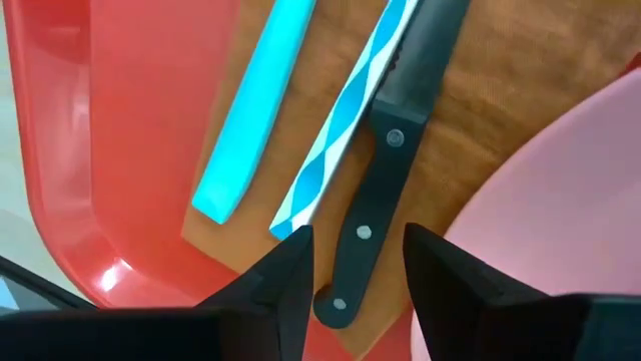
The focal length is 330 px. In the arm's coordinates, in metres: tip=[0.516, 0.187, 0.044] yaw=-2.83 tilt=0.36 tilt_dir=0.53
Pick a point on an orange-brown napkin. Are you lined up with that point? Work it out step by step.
Orange-brown napkin: pixel (501, 90)
Going straight down, the gripper lands at: (370, 211)
Error right in the image ≈ 0.036 m
Error up in the image ≈ 0.047 m
Image right, in the arm's axes = (cos(yaw), sin(yaw)) = (cos(-2.83), sin(-2.83)) = (-0.952, -0.307)
Image up, in the arm's axes = (-sin(yaw), cos(yaw)) = (0.307, -0.952)
Move = error right * image right + error up * image up = 0.036 * (-0.952, -0.307) + 0.047 * (0.307, -0.952) = (-0.020, -0.056) m
New position = tip + move = (0.516, 0.187) + (-0.020, -0.056) = (0.496, 0.131) m
Length of the move = sqrt((-0.020)^2 + (-0.056)^2) = 0.059 m
Lined up (within 0.02 m)? 0.059 >= 0.02, so no
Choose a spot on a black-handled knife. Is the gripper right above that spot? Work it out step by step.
Black-handled knife: pixel (386, 159)
Going straight down, the gripper lands at: (370, 211)
Error right in the image ≈ 0.004 m
Error up in the image ≈ 0.022 m
Image right, in the arm's axes = (cos(yaw), sin(yaw)) = (cos(-2.83), sin(-2.83)) = (-0.952, -0.307)
Image up, in the arm's axes = (-sin(yaw), cos(yaw)) = (0.307, -0.952)
Move = error right * image right + error up * image up = 0.004 * (-0.952, -0.307) + 0.022 * (0.307, -0.952) = (0.003, -0.022) m
New position = tip + move = (0.516, 0.187) + (0.003, -0.022) = (0.519, 0.165) m
Length of the move = sqrt(0.003^2 + (-0.022)^2) = 0.022 m
Lined up (within 0.02 m)? 0.022 >= 0.02, so no
